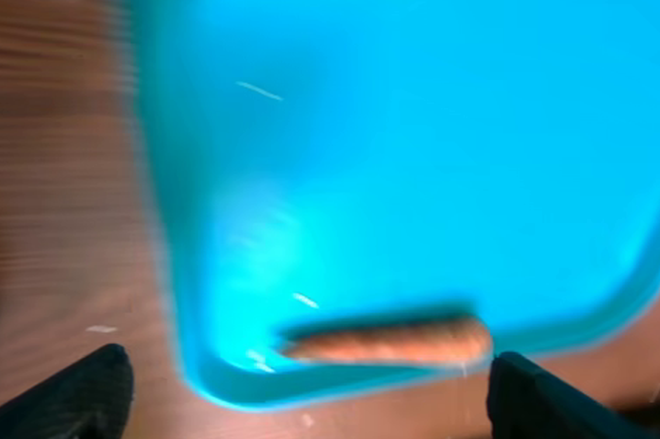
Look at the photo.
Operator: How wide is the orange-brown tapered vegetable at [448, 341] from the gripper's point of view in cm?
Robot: about 2.0 centimetres
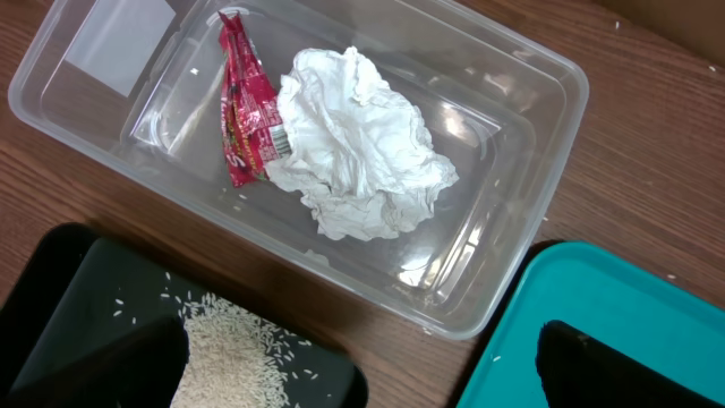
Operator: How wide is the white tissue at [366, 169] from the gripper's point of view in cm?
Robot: about 11.5 centimetres
